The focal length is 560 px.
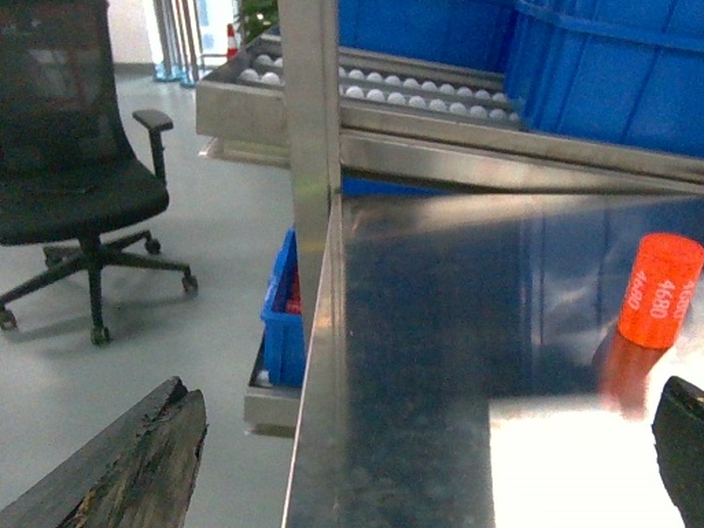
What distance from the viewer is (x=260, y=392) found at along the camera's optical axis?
104.3 cm

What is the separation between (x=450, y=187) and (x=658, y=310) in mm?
383

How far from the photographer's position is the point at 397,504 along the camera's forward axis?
0.31 metres

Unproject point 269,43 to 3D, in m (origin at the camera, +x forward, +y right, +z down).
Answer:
(1.123, -0.165, -0.445)

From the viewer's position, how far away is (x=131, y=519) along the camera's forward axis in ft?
0.25

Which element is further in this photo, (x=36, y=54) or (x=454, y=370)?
(x=36, y=54)

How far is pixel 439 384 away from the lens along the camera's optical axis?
408 millimetres

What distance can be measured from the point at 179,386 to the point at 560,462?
0.31 meters

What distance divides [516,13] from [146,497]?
127.1 centimetres

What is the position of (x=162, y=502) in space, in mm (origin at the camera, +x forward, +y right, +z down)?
(86, -29, 37)

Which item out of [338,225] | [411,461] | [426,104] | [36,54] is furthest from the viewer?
[36,54]

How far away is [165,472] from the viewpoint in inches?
3.38

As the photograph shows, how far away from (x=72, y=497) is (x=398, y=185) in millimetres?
727

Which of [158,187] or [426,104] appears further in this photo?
[158,187]

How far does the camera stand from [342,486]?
32.4cm

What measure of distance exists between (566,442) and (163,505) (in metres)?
0.33

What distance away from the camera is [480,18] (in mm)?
1164

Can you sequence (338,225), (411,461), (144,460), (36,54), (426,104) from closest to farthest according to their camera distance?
1. (144,460)
2. (411,461)
3. (338,225)
4. (426,104)
5. (36,54)

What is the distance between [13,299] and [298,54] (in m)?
1.67

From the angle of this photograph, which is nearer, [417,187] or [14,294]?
[417,187]

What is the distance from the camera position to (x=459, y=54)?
3.943 feet

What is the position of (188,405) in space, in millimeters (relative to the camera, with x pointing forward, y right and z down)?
(93, -27, 24)

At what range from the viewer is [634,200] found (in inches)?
27.74
